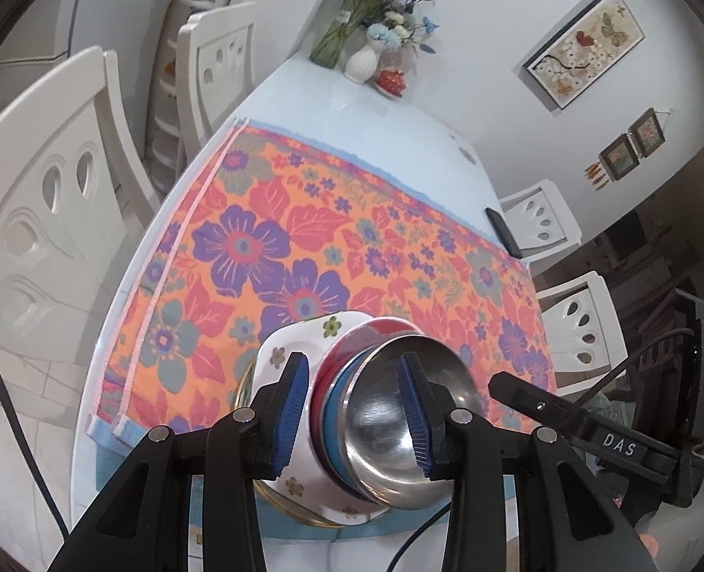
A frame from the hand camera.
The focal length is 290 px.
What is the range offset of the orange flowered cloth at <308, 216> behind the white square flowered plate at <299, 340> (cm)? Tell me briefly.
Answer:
13.5 cm, approximately.
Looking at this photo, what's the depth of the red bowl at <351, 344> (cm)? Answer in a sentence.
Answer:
Its depth is about 19.5 cm.
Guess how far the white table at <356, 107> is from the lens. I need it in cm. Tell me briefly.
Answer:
About 65.9 cm.
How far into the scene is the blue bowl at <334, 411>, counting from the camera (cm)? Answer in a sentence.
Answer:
It's roughly 15.1 cm from the lens.
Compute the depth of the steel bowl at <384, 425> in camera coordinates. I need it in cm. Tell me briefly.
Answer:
Estimated at 16.4 cm.
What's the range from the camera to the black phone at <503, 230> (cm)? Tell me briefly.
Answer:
Depth: 71.2 cm.
